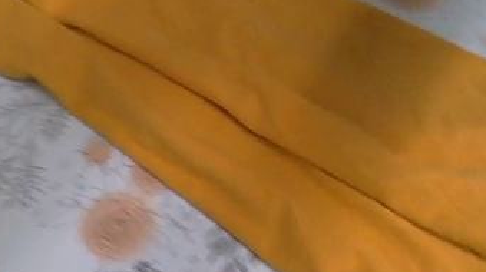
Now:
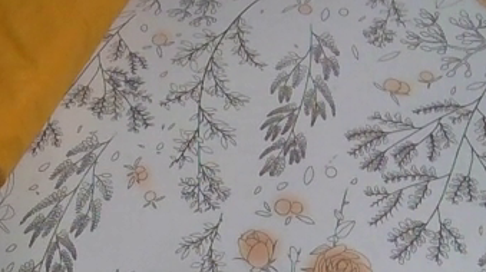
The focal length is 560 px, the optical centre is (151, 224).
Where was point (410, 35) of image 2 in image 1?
out of view
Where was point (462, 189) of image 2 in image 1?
out of view
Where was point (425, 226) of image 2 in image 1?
out of view
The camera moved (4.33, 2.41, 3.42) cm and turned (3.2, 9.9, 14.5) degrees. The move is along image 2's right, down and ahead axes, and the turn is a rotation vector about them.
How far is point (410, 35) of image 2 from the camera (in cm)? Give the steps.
Match in image 1: out of view, so can't triangulate
Depth by eye ~ 31.7 cm
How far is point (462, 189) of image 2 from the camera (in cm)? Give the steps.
Match in image 1: out of view, so can't triangulate
Depth by eye ~ 26.5 cm
